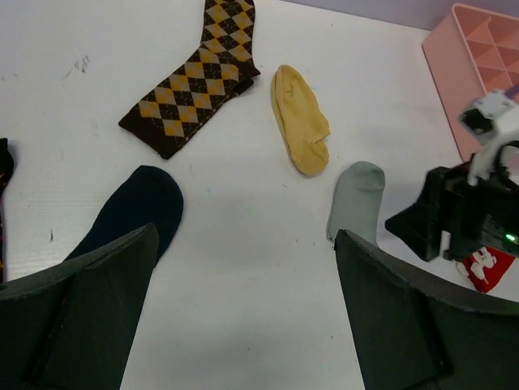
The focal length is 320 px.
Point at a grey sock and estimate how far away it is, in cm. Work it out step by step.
Location: (359, 188)
Endpoints: (333, 199), (380, 205)
Size in the image = √((380 − 333)² + (205 − 199)²) = 47 px
Real size ≈ 7.2 cm
Distance from the camera = focal length × real size ÷ size in the image = 320 × 7.2 ÷ 47 = 49.0 cm
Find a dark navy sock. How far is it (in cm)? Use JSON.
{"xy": [148, 198], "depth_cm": 35.7}
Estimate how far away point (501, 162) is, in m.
0.28
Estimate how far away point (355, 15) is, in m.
0.60
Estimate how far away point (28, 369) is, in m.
0.07
